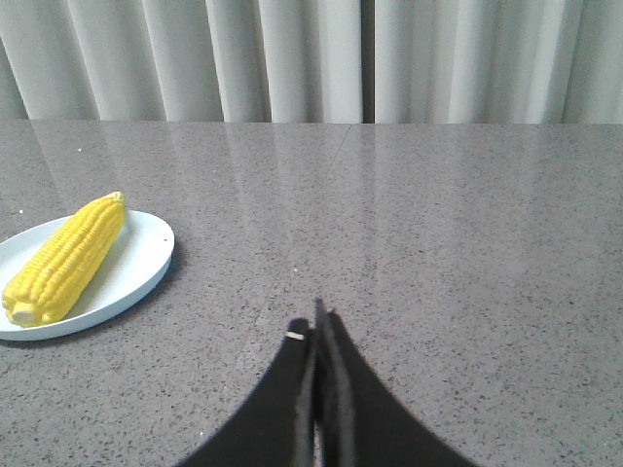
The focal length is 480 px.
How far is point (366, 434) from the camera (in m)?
0.068
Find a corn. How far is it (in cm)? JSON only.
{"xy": [44, 291], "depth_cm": 37.0}
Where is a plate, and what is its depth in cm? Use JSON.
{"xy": [137, 262], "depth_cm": 45.6}
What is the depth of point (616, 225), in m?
0.461
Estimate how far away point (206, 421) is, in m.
0.302
